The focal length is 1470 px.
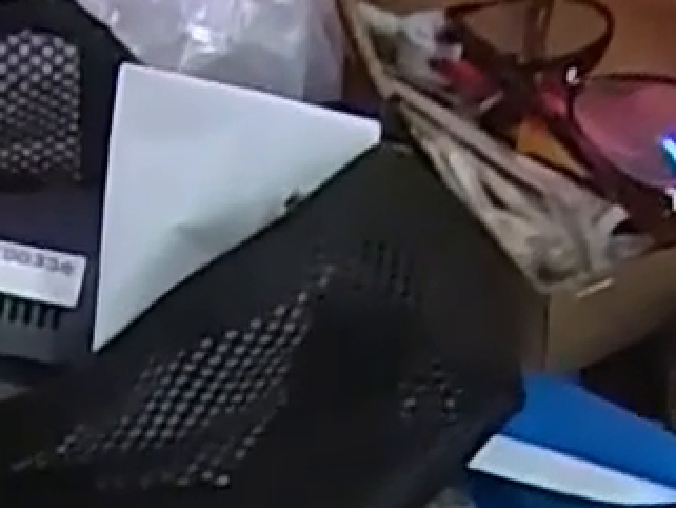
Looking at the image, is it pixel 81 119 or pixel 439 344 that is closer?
pixel 439 344

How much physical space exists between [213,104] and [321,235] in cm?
3.9

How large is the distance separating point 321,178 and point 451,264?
0.163 feet

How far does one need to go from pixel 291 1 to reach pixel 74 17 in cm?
6.1

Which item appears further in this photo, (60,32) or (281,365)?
(60,32)

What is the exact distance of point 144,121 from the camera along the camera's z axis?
32.9cm

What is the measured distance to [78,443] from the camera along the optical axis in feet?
1.088

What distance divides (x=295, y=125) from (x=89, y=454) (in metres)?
0.091

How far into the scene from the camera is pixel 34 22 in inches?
15.85

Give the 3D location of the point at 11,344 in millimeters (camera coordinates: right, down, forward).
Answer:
(-80, 22, 357)

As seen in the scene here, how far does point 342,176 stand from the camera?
1.143ft

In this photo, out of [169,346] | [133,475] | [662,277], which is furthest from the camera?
[662,277]

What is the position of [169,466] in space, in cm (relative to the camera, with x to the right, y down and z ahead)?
(-4.1, 5.2, 35.7)

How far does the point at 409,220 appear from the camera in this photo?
1.214 ft

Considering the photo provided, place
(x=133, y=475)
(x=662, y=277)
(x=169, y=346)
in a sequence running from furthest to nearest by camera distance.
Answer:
1. (x=662, y=277)
2. (x=133, y=475)
3. (x=169, y=346)

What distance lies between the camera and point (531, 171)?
466mm

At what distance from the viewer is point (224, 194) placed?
33.7 cm

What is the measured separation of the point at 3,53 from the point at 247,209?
10.4 cm

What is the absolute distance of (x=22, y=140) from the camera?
17.04 inches

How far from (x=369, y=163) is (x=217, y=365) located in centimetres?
6.4

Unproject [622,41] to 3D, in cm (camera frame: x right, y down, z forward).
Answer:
(9.8, -7.3, 51.3)

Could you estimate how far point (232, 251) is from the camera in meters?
0.329

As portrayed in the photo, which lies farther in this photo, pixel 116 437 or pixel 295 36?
pixel 295 36
